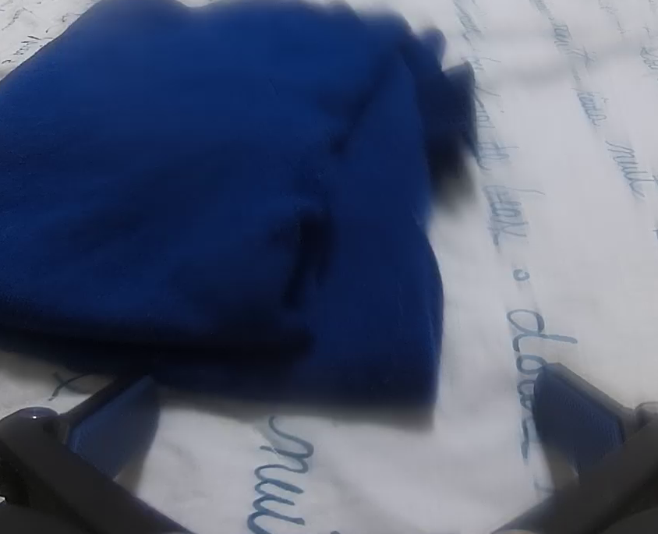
Which one is deeper in the image, the spot at <384, 171> or the spot at <15, 462>? Reply in plain English.
Answer: Of the spot at <15, 462> and the spot at <384, 171>, the one farther from the camera is the spot at <384, 171>.
Determine whether the spot at <603, 47> or the spot at <401, 525> is closer to the camera. Reply in plain English.
Answer: Comparing the spot at <603, 47> and the spot at <401, 525>, the smaller distance from the camera belongs to the spot at <401, 525>.
Could you figure out which of the spot at <314, 132> and the spot at <575, 22> is farther away? Reply in plain English.
Answer: Checking the spot at <314, 132> against the spot at <575, 22>, the farther from the camera turns out to be the spot at <575, 22>.
distance from camera to the spot at <104, 74> (millimeters)? Reply in plain English.
Answer: As far as I can tell, the spot at <104, 74> is 242 millimetres from the camera.
If I drew a straight line from the spot at <104, 74> to the spot at <314, 132>, how long would it be (millimeters)? Reply in plain English.
Answer: As the crow flies, the spot at <104, 74> to the spot at <314, 132> is 116 millimetres.
